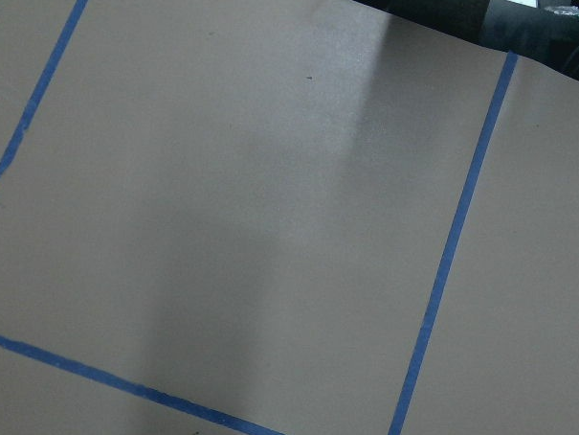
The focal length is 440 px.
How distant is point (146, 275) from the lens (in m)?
0.389

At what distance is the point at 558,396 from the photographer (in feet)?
1.263

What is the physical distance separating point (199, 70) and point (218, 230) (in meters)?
0.152

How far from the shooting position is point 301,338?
0.385 metres

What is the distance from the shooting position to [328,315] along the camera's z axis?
0.388 meters

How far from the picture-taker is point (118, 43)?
41.8 centimetres

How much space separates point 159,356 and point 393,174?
263 millimetres

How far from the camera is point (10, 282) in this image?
1.264 feet

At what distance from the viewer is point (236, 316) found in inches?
15.21

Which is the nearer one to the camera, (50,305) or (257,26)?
(50,305)

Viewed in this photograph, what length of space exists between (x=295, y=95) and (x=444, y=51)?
0.500 ft

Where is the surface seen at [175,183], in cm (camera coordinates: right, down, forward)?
(-10.3, -3.1, 40.1)

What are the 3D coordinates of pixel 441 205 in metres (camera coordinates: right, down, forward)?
(0.140, -0.011, 0.406)

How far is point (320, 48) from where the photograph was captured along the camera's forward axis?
1.387ft

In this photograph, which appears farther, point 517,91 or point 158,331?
point 517,91

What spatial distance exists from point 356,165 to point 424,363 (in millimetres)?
186

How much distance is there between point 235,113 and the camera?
412mm

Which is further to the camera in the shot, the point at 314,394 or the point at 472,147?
the point at 472,147

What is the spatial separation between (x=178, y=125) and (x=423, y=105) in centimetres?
23.0

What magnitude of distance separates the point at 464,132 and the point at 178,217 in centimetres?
27.7

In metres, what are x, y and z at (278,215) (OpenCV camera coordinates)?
(-0.009, -0.002, 0.400)
